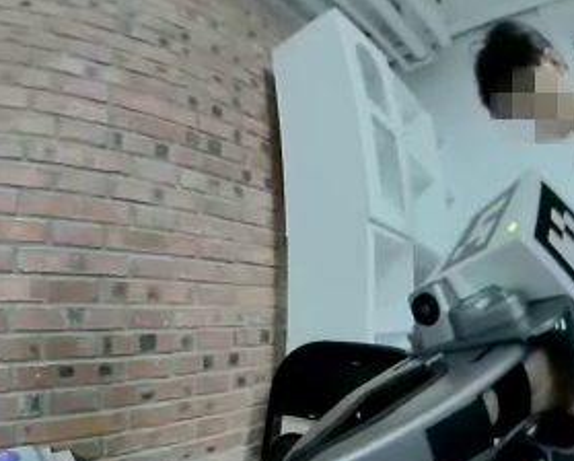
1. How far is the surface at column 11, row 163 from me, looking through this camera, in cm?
45.7
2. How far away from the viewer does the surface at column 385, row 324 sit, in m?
0.941
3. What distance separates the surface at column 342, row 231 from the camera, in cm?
80.8
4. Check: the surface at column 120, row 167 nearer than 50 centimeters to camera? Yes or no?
no
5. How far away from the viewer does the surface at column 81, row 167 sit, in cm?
56.7
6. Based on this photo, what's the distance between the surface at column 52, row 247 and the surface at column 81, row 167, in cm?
18.8
